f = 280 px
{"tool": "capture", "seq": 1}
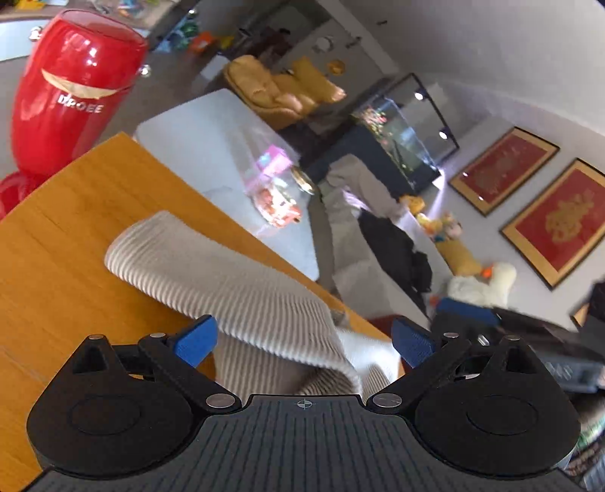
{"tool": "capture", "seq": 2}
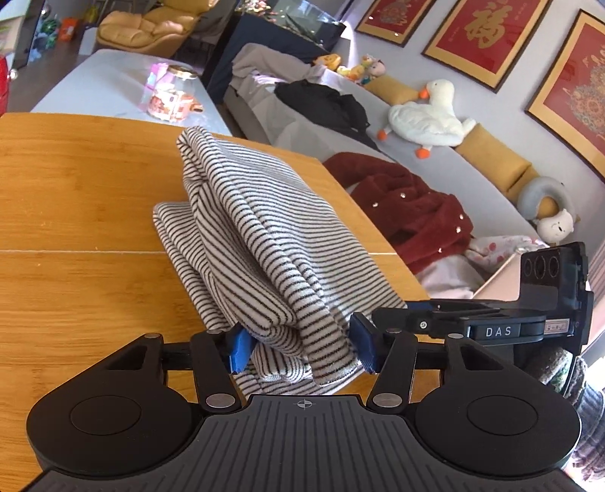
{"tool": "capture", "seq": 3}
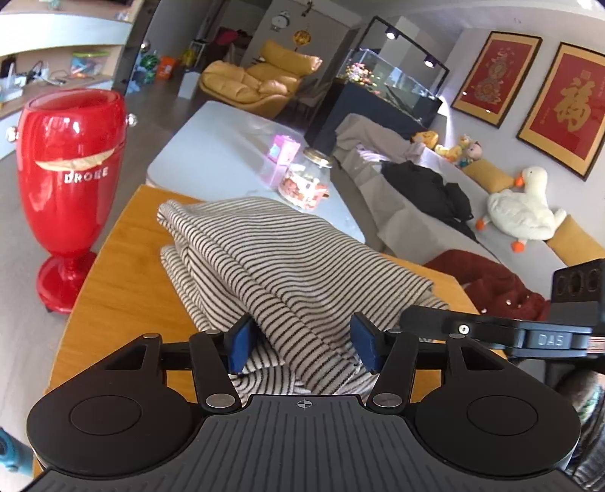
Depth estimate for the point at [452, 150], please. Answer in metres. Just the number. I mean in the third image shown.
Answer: 2.06
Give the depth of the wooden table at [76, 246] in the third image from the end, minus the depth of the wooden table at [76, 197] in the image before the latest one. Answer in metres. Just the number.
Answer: -0.04
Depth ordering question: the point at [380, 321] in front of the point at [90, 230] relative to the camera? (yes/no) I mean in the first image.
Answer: No
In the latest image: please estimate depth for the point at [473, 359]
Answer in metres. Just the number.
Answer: 0.08
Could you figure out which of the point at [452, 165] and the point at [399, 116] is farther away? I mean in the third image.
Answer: point at [399, 116]
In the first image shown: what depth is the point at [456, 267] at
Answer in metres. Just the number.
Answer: 1.76
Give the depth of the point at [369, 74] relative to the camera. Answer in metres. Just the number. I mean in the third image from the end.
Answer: 4.88
